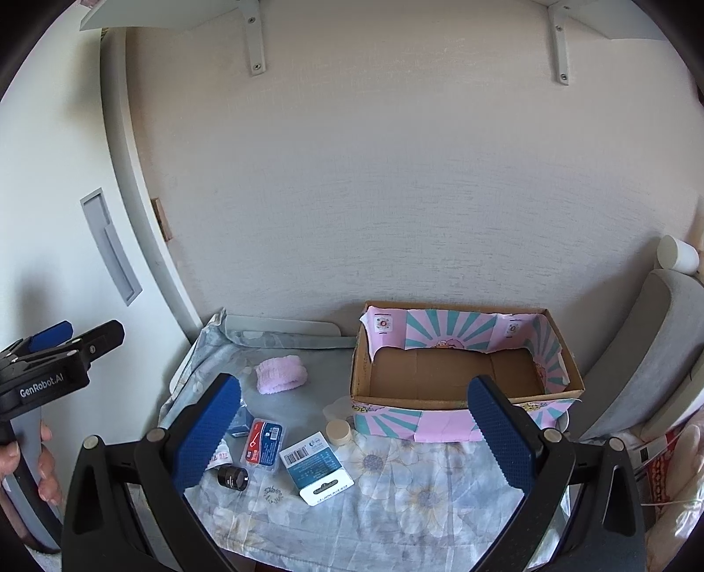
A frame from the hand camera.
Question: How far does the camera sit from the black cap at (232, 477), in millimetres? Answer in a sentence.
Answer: In camera coordinates, the black cap at (232, 477) has a depth of 281 millimetres.

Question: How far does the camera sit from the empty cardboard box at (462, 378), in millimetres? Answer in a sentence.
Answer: In camera coordinates, the empty cardboard box at (462, 378) has a depth of 381 millimetres.

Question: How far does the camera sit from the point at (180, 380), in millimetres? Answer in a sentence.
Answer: In camera coordinates, the point at (180, 380) has a depth of 413 millimetres.

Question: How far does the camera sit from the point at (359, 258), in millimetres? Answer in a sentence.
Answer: In camera coordinates, the point at (359, 258) has a depth of 385 millimetres.

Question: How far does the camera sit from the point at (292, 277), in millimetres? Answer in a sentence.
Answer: In camera coordinates, the point at (292, 277) has a depth of 439 millimetres.

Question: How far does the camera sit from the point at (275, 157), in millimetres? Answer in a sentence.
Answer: In camera coordinates, the point at (275, 157) has a depth of 330 millimetres.

